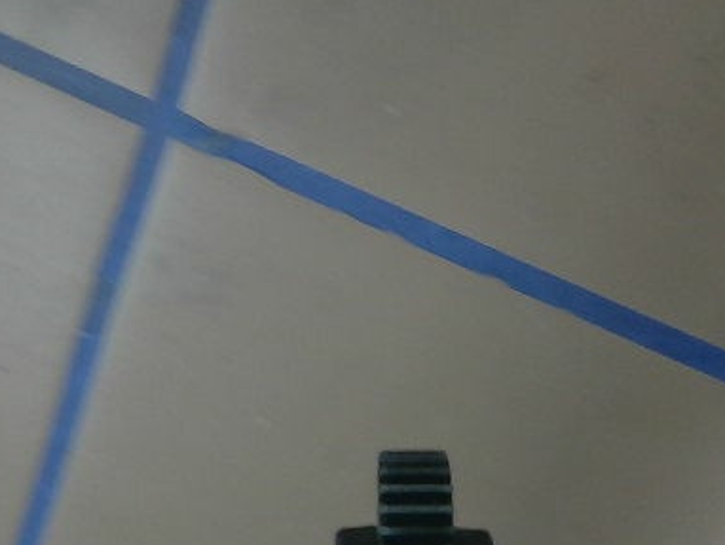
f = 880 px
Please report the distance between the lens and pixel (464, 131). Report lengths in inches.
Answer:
Approx. 11.0 in
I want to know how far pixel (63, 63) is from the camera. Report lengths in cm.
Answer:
Approx. 29.4 cm
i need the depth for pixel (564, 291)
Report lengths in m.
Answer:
Approx. 0.289 m
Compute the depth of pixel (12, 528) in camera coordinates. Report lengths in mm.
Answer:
Approx. 351 mm
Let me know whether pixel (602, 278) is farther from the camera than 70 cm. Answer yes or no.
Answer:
No
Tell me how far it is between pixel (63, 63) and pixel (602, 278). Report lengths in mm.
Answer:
Approx. 193 mm
